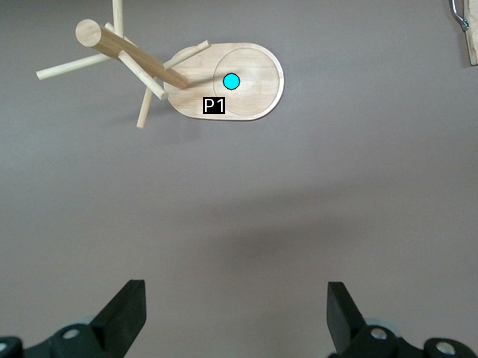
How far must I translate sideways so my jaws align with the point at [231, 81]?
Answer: Left 3.6 centimetres
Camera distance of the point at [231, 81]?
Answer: 54.7 centimetres
